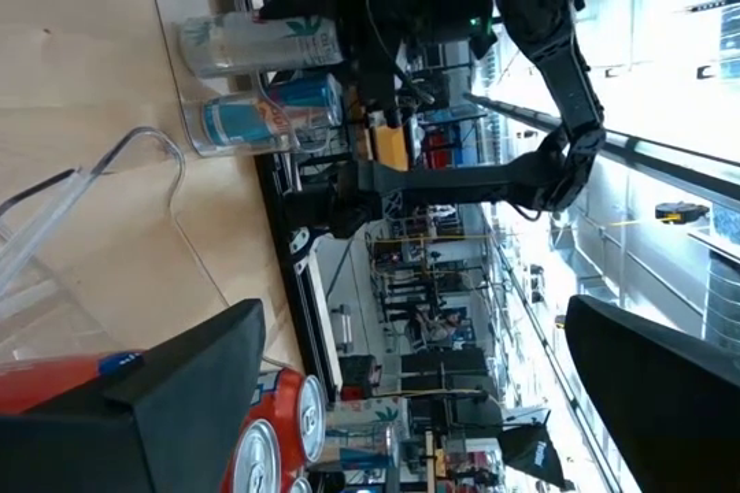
What tool-frame translation puts the tip on the can at (235, 43)? I need it in cm. Format: JSON Positive means left and down and forward.

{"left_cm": 12.3, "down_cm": -8.5, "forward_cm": 31.1}

